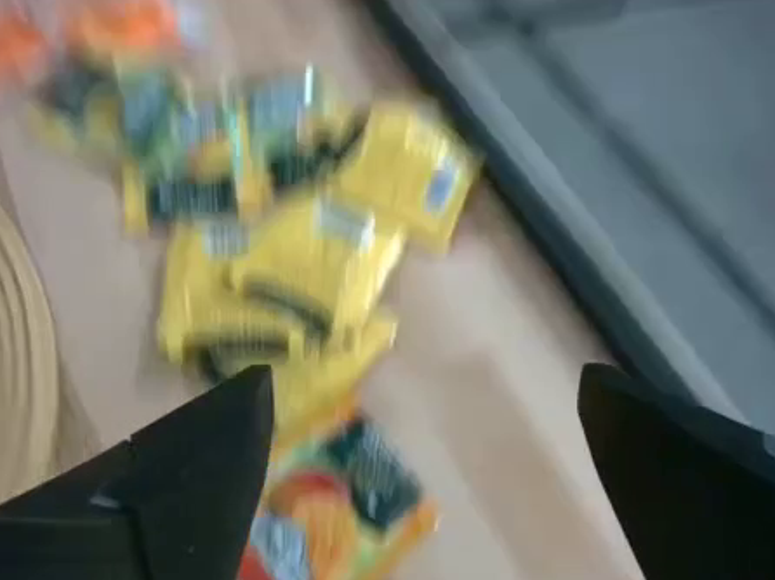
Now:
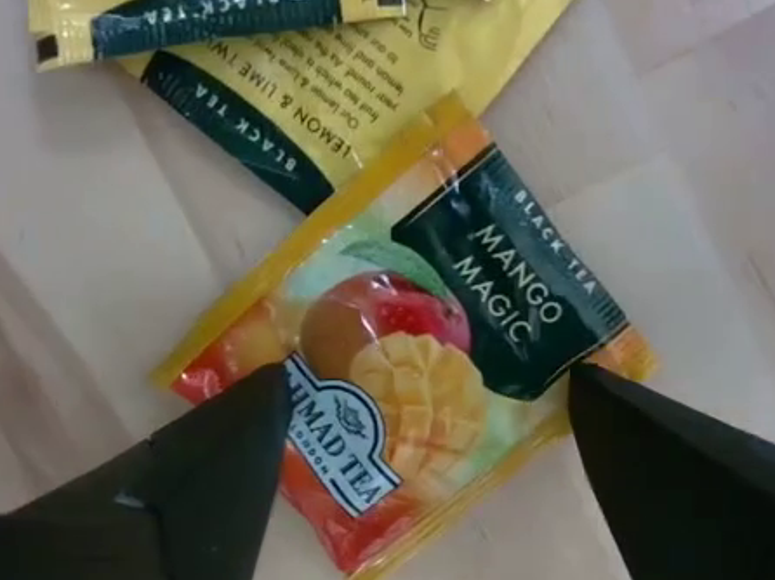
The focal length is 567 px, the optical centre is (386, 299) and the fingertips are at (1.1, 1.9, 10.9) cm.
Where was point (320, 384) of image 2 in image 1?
[274, 521]
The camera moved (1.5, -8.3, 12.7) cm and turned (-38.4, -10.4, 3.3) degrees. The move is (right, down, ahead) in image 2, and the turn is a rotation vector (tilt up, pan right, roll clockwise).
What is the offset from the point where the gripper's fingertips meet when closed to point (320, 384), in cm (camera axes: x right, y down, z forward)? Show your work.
In image 1: (274, 521)
Lens distortion: small
Corrected for the turn = (274, 521) rotated by (38.4, 10.4, -3.3) degrees = (385, 127)
Parallax in y = 127 - 384 = -257 px
Pixels from centre = 127 - 299 = -172 px
Depth = (focal length * move down - pixels from centre * move ahead) / parallax = (567 * (-8.3) - (-172) * 12.7) / (-257) = (-4706.1 - (-2184.4)) / (-257) = -2521.7 / (-257) = 9.8 cm
Right of the camera = (x - centre x) * depth / focal length = (320 - 386) * 9.8 / 567 = -1.1 cm
Down from the camera = (y - centre y) * depth / focal length = (384 - 299) * 9.8 / 567 = 1.5 cm
From the fingertips = (right, down, depth) - fingertips = (-1.1, 1.5, 9.8) - (1.1, 1.9, 10.9) = (-2.2, -0.4, -1.1) cm
Would closing now pinch that exact spot? maybe
